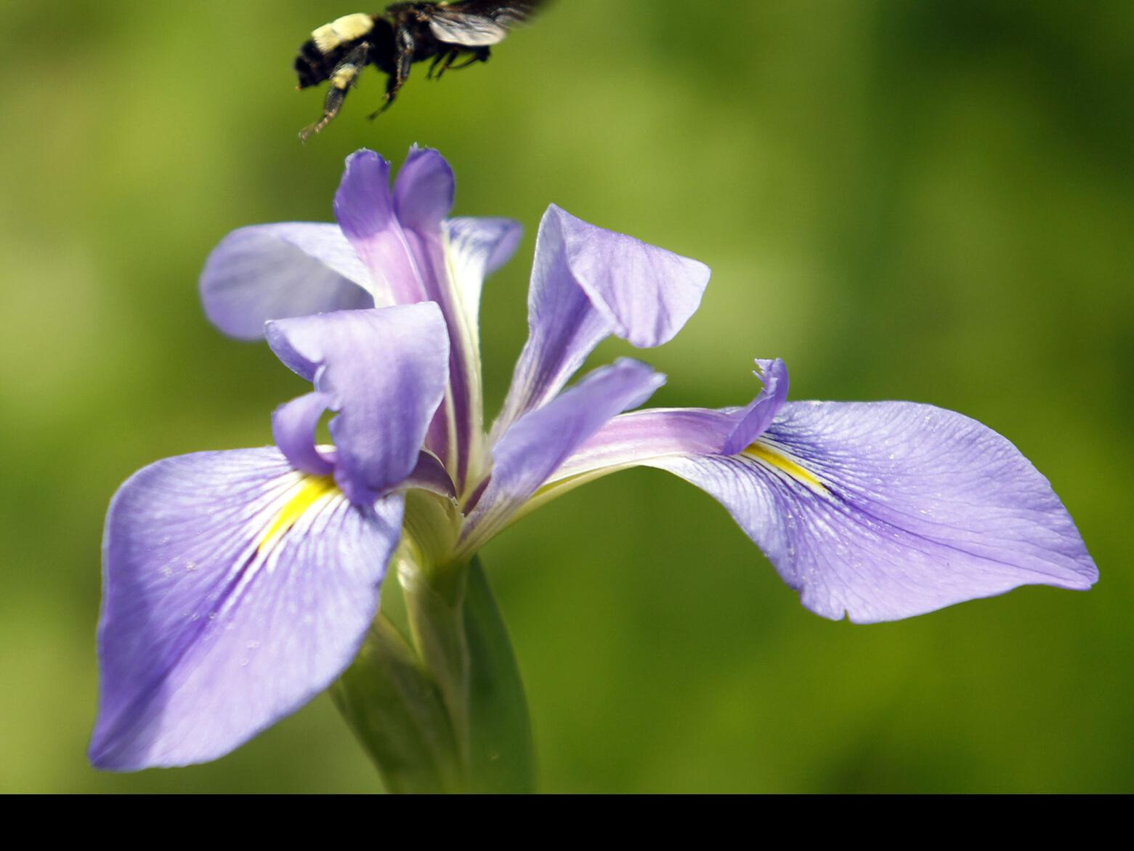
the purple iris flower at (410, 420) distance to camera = 6.2 inches.
